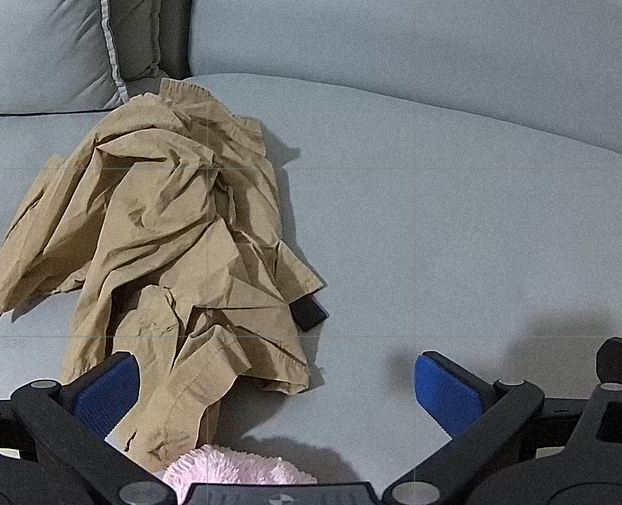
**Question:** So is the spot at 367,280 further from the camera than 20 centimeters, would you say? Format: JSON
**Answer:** {"result": true}

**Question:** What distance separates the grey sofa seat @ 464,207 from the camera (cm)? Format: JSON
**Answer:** {"result_cm": 47.1}

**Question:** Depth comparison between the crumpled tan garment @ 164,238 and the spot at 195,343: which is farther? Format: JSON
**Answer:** {"result": "crumpled tan garment @ 164,238"}

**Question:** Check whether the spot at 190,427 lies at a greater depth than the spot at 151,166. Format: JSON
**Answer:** {"result": false}

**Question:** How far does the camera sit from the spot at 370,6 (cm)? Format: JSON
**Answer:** {"result_cm": 60.2}

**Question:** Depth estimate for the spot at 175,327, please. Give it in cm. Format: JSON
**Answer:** {"result_cm": 30.5}

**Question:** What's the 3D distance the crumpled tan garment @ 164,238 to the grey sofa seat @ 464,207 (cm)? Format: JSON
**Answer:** {"result_cm": 30.6}

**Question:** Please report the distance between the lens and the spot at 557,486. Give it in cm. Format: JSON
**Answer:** {"result_cm": 5.6}

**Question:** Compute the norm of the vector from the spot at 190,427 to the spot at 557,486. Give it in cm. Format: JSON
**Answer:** {"result_cm": 25.0}

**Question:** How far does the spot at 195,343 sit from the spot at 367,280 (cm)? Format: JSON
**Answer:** {"result_cm": 17.4}

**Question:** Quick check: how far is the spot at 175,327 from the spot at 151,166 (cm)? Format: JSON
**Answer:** {"result_cm": 15.5}

